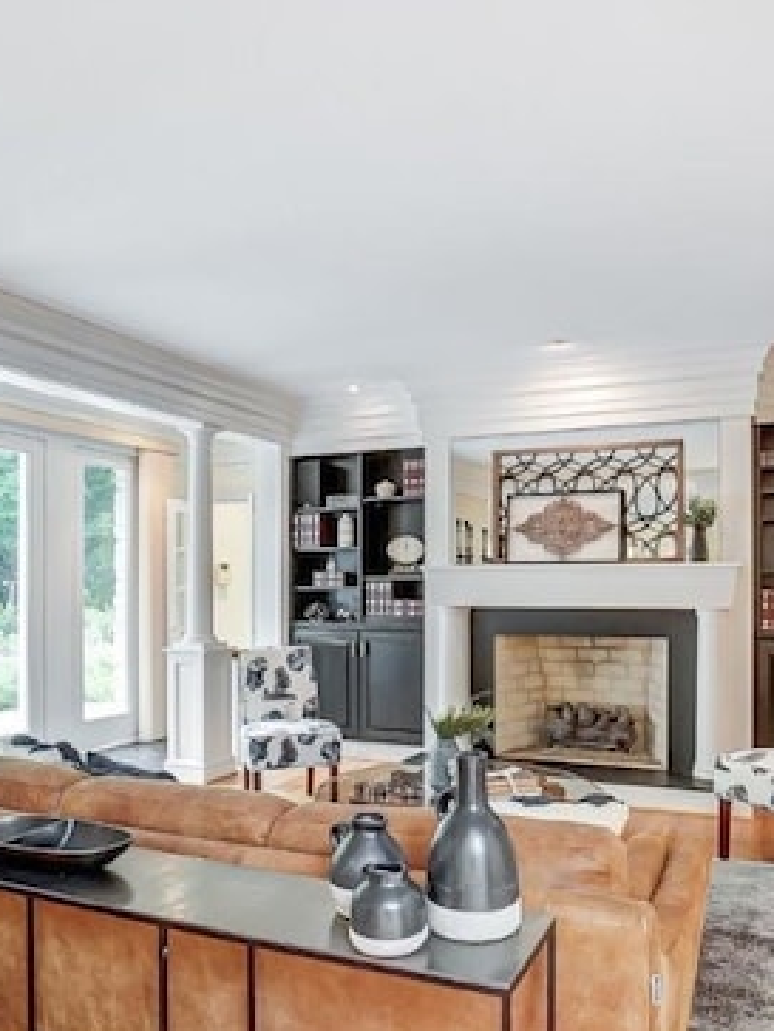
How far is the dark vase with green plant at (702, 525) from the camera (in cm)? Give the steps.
Edges: (704, 496), (694, 561)
Physical span ≈ 39.0 cm
Span in pixels = sqrt((704 - 694)^2 + (561 - 496)^2) = 66 px
Focal length ≈ 850 px
Distance = focal length * physical span / span in pixels = 850 * 39.0 / 66 = 502.3 cm
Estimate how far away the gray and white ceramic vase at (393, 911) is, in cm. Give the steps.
Edges: (388, 863), (388, 959)
Physical span ≈ 15.4 cm
Span in pixels = 959 - 863 = 96 px
Distance = focal length * physical span / span in pixels = 850 * 15.4 / 96 = 136.4 cm
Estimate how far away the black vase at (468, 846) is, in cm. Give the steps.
Edges: (461, 751), (481, 944)
Physical span ≈ 31.8 cm
Span in pixels = sqrt((481 - 461)^2 + (944 - 751)^2) = 194 px
Distance = focal length * physical span / span in pixels = 850 * 31.8 / 194 = 139.3 cm
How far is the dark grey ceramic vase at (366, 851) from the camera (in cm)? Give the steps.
Edges: (330, 889), (403, 849)
Physical span ≈ 14.9 cm
Span in pixels = sqrt((403 - 330)^2 + (889 - 849)^2) = 83 px
Distance = focal length * physical span / span in pixels = 850 * 14.9 / 83 = 152.6 cm
